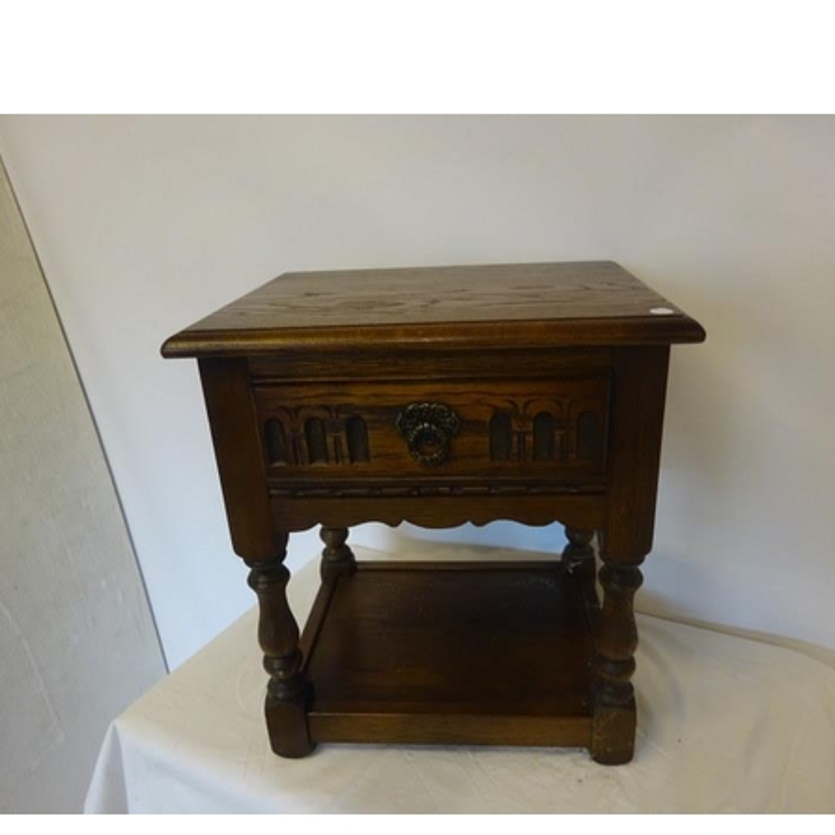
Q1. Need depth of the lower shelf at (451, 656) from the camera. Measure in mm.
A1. roughly 941 mm

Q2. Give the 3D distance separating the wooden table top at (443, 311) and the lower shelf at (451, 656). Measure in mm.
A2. roughly 422 mm

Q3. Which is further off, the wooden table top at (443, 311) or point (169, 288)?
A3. point (169, 288)

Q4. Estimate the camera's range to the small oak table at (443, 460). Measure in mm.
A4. roughly 739 mm

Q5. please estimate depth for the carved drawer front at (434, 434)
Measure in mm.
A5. roughly 726 mm

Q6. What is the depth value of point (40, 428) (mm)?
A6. roughly 1185 mm

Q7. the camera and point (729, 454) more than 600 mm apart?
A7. yes

